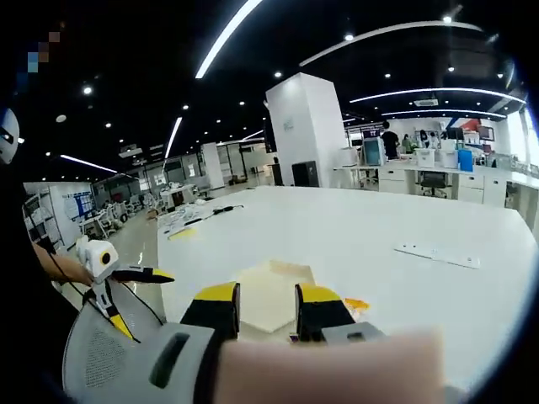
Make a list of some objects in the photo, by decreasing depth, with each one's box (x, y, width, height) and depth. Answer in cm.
1. black computer case: [292, 161, 27, 26]; 281.7 cm
2. white drawer cabinet: [379, 178, 29, 16]; 193.8 cm
3. white drawer cabinet: [378, 167, 28, 14]; 192.7 cm
4. yellow sticky note: [168, 227, 28, 14]; 87.2 cm
5. beige hexagonal box: [235, 260, 80, 81]; 33.8 cm

